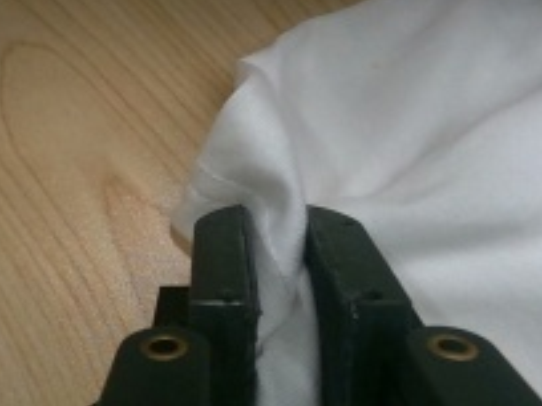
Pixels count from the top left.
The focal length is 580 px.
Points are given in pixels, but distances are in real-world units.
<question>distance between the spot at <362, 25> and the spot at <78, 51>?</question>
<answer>6.7 cm</answer>
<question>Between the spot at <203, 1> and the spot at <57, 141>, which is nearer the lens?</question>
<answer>The spot at <57, 141></answer>
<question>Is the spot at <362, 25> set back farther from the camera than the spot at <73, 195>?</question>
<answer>Yep</answer>
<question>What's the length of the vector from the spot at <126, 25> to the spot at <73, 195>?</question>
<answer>4.7 cm</answer>
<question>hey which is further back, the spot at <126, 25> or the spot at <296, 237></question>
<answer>The spot at <126, 25></answer>
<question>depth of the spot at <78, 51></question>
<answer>13.3 cm</answer>
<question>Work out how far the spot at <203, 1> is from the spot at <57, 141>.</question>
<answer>5.2 cm</answer>
